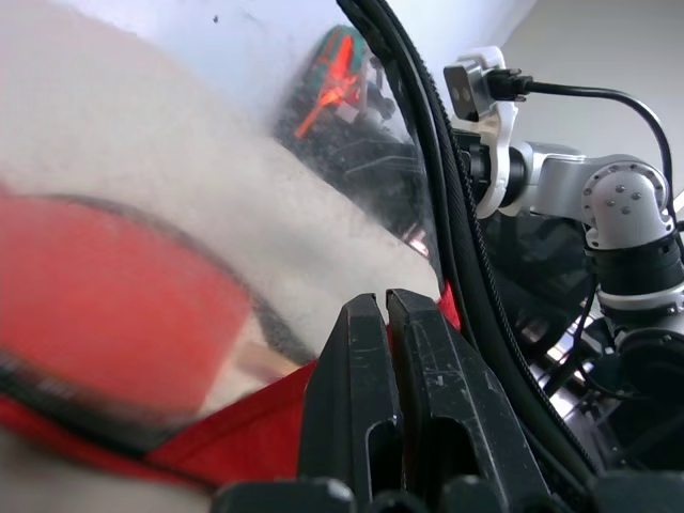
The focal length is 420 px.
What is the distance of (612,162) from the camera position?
11.83 inches

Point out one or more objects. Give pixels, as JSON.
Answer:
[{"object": "red paddle", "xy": [108, 290]}]

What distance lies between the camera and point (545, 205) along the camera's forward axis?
0.329 m

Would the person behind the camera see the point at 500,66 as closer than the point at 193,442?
No

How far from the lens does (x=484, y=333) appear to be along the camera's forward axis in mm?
108

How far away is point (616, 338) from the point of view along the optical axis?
32.5 centimetres

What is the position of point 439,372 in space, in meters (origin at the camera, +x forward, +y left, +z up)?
(0.067, -0.016, -0.017)

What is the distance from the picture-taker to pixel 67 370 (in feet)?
0.639

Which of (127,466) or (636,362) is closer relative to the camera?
(127,466)

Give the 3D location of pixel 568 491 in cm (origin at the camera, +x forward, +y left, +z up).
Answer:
(10.7, -5.8, -5.8)

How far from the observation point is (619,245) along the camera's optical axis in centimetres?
30.4

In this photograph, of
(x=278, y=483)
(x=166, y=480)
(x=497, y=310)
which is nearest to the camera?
(x=278, y=483)

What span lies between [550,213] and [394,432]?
0.319 meters

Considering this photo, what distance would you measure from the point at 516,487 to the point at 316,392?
3.1 cm

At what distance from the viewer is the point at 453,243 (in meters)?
0.113

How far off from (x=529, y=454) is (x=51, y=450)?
0.198 m

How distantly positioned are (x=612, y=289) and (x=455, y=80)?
0.199 meters

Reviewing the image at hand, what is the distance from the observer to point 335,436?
0.198ft
